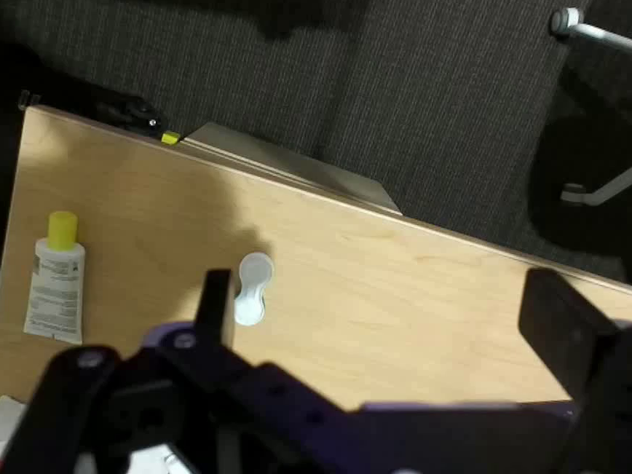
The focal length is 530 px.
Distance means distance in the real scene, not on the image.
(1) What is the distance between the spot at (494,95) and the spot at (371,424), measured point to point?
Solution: approx. 122.8 cm
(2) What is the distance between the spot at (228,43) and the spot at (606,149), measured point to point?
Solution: approx. 87.5 cm
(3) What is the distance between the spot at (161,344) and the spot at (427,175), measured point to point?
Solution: approx. 118.6 cm
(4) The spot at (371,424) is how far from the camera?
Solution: approx. 8.8 cm
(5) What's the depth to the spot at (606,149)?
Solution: approx. 124.8 cm
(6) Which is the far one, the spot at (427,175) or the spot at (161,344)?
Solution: the spot at (427,175)
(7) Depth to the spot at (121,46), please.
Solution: approx. 114.8 cm
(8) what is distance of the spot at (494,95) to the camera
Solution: approx. 120.4 cm
